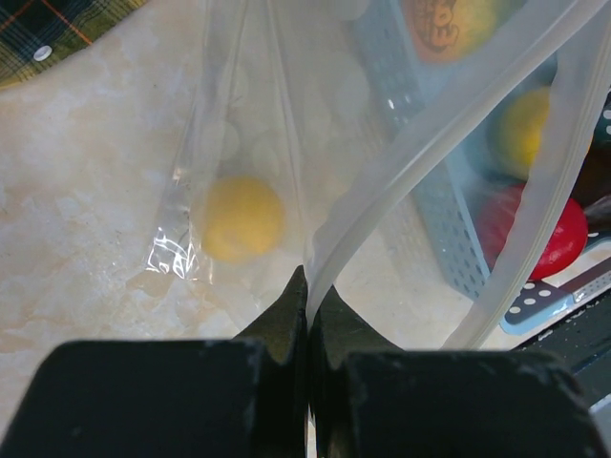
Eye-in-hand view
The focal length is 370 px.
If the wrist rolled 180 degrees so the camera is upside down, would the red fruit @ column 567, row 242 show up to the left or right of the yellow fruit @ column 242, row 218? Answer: left
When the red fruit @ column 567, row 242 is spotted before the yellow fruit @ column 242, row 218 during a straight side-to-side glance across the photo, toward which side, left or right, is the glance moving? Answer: left
